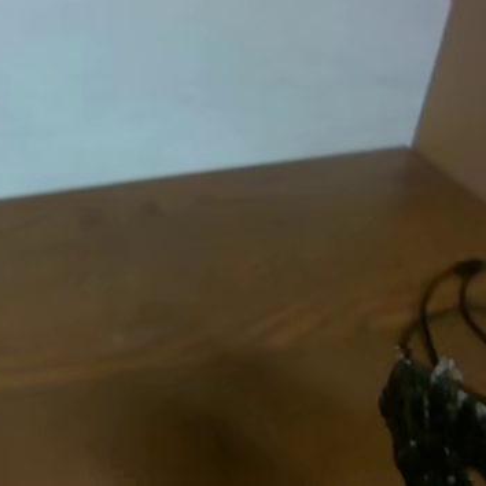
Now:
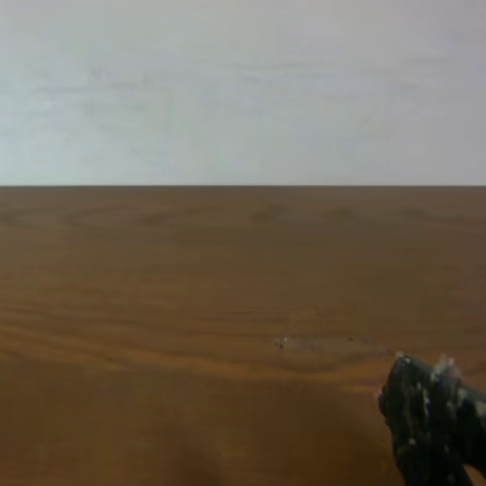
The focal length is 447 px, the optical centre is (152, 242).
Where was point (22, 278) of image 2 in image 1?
out of view
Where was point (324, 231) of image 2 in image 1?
[134, 232]
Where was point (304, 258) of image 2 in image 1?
[119, 262]
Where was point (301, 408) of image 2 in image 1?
[125, 391]
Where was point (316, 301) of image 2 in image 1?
[131, 300]
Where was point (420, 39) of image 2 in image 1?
[186, 62]
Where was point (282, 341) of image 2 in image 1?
[108, 340]
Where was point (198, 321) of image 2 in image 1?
[42, 338]
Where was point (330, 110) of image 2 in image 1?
[126, 122]
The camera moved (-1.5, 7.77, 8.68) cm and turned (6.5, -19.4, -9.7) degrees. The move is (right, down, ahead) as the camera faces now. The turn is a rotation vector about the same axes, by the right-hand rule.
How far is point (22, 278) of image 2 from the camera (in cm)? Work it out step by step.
Match in image 1: out of view, so can't triangulate
Depth by eye ≈ 45.4 cm
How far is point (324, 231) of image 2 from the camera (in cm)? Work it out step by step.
Match in image 1: (134, 232)
Lens distortion: small
Without the rotation = (134, 232) rotated by (-6.5, 19.4, 9.7) degrees = (287, 294)
Parallax in y = 294 - 231 = 63 px
Pixels from centre = 294 - 242 = 52 px
Depth = (focal length · move down - pixels from centre · move ahead) / parallax = (447 · 7.77 - 52 · 8.68) / 63 = (3473.19 - 451.36) / 63 = 3021.83 / 63 = 48.0 cm
